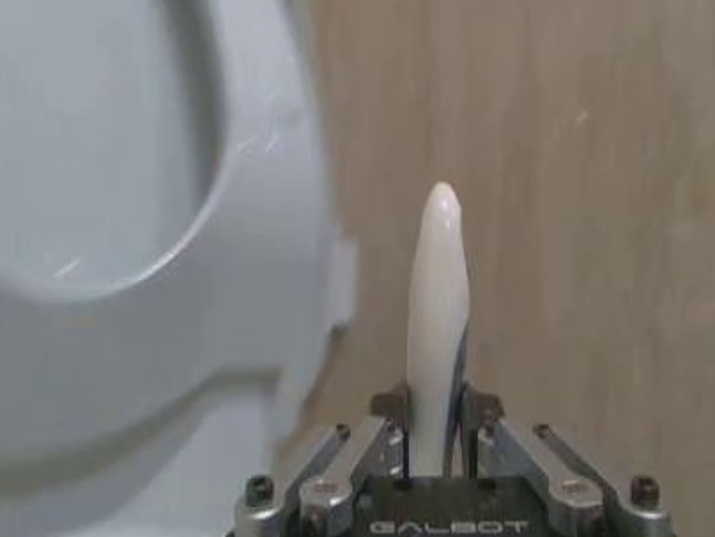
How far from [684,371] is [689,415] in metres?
0.033

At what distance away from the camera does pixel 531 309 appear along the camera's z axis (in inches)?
26.03

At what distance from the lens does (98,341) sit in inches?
12.93

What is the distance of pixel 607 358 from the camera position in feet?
1.974

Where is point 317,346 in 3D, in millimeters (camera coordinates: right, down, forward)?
(-30, 45, 455)

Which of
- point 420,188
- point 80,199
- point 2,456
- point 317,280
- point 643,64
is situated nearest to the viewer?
point 2,456

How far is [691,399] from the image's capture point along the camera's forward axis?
0.547 metres

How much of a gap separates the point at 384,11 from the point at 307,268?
494mm

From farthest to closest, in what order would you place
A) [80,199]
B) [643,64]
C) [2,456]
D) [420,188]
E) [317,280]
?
[420,188], [643,64], [317,280], [80,199], [2,456]

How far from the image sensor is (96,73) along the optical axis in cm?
40.5

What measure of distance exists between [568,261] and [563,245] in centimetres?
1.5

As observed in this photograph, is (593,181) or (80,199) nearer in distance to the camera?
(80,199)

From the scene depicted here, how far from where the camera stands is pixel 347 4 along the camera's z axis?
885mm

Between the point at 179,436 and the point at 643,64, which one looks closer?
the point at 179,436

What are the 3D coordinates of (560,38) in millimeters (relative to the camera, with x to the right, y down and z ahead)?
(242, -207, 652)

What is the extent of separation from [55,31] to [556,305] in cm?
51.9

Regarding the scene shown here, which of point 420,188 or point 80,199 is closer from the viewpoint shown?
point 80,199

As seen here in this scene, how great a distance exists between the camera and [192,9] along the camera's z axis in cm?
43.1

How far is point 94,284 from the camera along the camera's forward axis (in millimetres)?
328

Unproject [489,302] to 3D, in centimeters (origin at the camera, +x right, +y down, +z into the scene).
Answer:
(16.4, 3.1, 69.8)

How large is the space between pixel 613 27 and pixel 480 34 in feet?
0.569

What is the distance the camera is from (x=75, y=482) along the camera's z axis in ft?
1.147

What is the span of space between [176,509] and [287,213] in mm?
164
